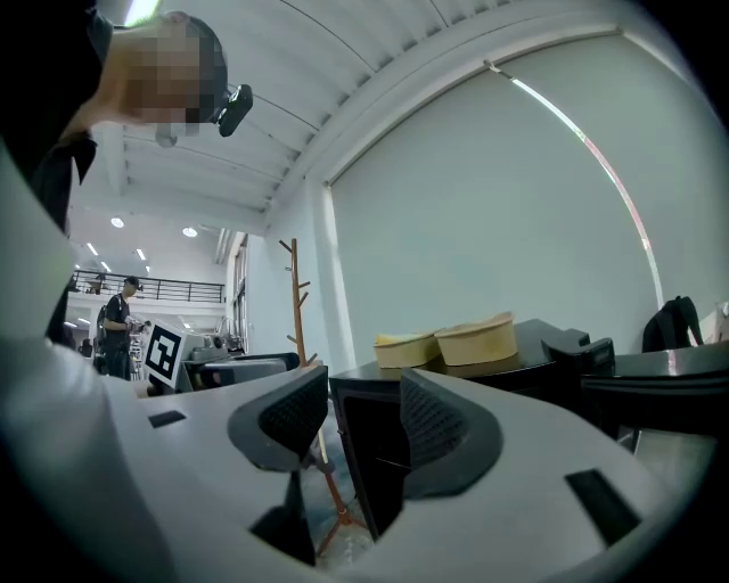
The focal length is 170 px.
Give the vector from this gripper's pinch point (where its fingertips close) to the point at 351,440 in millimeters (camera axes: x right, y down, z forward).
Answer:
(-18, 220, 139)

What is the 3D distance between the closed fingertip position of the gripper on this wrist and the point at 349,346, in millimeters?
1101

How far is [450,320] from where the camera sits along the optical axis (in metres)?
0.782

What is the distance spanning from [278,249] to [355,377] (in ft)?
6.092

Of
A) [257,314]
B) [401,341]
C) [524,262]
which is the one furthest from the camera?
[257,314]

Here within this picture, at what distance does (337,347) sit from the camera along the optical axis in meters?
1.082

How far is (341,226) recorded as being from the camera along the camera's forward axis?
135.4 centimetres

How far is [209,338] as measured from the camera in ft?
0.599

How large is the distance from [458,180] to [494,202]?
0.230 meters

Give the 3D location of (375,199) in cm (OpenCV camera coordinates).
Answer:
(7.1, -60.9, 113.2)

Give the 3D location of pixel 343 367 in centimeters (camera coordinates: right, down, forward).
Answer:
(-14.2, 52.7, 105.7)

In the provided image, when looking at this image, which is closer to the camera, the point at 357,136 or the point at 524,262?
the point at 524,262

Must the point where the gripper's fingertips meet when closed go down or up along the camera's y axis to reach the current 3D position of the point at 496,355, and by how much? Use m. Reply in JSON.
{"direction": "down", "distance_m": 0.029}

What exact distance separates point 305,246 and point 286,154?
42.04 inches

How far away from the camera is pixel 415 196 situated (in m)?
0.932

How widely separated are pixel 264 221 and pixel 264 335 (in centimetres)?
149.8

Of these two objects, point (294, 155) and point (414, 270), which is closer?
point (414, 270)

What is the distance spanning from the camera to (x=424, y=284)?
0.877 meters

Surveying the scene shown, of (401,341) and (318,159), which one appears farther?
(318,159)

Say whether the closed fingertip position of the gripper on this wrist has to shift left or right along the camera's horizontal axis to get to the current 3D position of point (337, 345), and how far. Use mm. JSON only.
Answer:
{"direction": "left", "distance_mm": 173}

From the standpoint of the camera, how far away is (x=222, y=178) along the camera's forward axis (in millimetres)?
1374

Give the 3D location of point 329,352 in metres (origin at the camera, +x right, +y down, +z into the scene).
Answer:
(-0.224, 0.418, 1.038)

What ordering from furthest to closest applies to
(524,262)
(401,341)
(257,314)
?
(257,314) → (524,262) → (401,341)

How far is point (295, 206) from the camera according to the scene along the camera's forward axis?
61.98 inches

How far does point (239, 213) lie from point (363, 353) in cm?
226.2

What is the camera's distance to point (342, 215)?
1.351 metres

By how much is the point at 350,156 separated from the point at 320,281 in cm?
111.6
